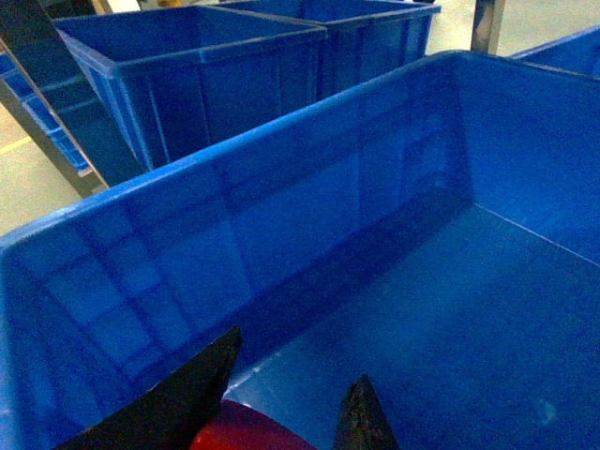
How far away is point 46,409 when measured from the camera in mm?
174

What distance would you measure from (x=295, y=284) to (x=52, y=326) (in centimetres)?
20.6

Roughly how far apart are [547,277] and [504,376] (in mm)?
121

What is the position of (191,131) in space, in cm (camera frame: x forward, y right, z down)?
(50.1, -15.4, -13.9)

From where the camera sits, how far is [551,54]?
41.1 cm

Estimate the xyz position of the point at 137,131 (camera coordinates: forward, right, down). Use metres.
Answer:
(0.473, -0.214, -0.131)

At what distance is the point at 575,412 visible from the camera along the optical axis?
0.287 m

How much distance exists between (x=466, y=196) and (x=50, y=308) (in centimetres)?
40.7

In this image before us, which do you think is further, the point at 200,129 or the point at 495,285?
the point at 200,129

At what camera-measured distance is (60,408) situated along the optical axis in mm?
188

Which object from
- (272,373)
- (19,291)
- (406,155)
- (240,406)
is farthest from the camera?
(406,155)

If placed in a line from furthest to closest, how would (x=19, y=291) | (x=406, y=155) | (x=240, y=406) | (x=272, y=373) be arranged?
(x=406, y=155), (x=272, y=373), (x=19, y=291), (x=240, y=406)

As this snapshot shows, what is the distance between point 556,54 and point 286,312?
1.224ft

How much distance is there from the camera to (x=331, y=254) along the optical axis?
1.305 feet

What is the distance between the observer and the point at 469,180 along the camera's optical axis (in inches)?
17.34

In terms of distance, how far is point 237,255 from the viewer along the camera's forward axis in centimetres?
31.5

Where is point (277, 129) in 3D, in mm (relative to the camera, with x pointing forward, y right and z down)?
(280, -22, -79)

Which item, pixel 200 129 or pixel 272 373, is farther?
pixel 200 129

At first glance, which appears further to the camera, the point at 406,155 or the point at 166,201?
the point at 406,155

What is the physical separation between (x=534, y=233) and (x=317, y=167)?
0.838 ft

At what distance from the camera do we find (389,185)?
16.27 inches

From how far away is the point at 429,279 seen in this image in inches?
14.05

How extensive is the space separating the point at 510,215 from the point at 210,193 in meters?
0.330
